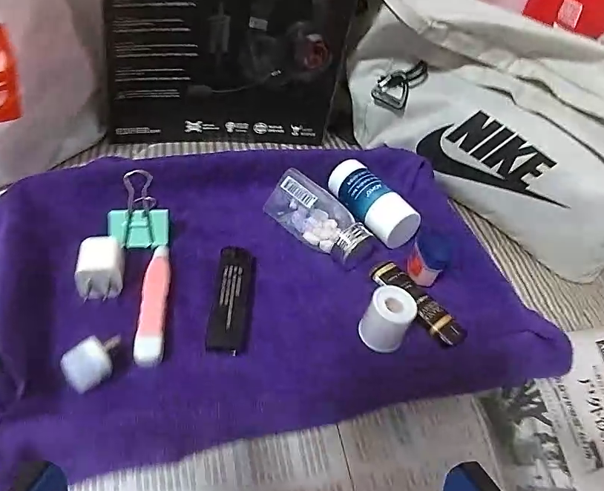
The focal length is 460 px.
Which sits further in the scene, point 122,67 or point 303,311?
point 122,67

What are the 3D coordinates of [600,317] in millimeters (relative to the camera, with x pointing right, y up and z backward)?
(283, -52, -359)

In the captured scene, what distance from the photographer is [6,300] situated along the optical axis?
21.7cm

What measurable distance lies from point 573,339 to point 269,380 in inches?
9.82

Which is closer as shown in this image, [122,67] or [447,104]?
[122,67]

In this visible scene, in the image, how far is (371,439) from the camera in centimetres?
23.4

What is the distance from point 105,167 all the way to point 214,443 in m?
0.217

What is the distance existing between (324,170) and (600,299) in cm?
29.5

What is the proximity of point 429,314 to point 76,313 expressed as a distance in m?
0.227

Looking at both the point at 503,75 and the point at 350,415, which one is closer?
the point at 350,415

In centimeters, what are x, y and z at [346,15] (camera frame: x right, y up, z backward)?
(4.2, 20.1, -35.9)

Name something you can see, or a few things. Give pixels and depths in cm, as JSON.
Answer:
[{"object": "pink tube", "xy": [151, 302], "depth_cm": 25.6}, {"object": "purple towel", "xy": [263, 399], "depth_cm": 20.2}, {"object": "blue-and-white bottle", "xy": [370, 198], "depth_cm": 34.1}, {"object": "white charger", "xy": [99, 269], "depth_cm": 25.1}, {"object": "grey Nike bag", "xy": [522, 146], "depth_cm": 35.3}, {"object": "black bar", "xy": [231, 298], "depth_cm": 26.9}]

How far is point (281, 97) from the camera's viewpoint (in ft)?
1.333

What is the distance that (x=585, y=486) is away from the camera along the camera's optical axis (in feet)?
0.755

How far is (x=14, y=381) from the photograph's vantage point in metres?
0.187

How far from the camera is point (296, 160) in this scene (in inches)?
14.40

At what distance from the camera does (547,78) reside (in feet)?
1.147

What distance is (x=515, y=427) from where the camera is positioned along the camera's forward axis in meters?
0.256
